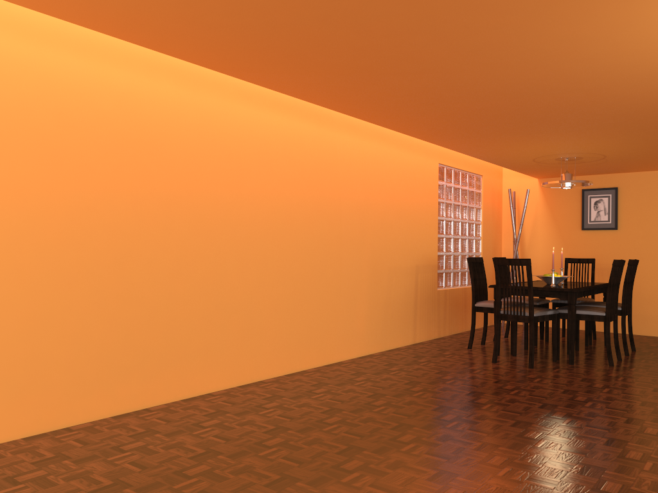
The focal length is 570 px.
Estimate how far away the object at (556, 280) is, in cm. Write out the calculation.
Edge pixels: (536, 276), (567, 279)
Actual size ≈ 26.4 cm
Size in the image = √((567 - 536)² + (279 - 276)²) = 31 px
Depth = focal length · actual size / size in the image = 570 · 26.4 / 31 = 485.4 cm
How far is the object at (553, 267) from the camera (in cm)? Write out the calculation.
Edge pixels: (553, 247), (553, 287)
Actual size ≈ 32.1 cm
Size in the image = 287 - 247 = 40 px
Depth = focal length · actual size / size in the image = 570 · 32.1 / 40 = 457.4 cm
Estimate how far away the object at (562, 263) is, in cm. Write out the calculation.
Edge pixels: (561, 247), (561, 276)
Actual size ≈ 26.5 cm
Size in the image = 276 - 247 = 29 px
Depth = focal length · actual size / size in the image = 570 · 26.5 / 29 = 520.9 cm
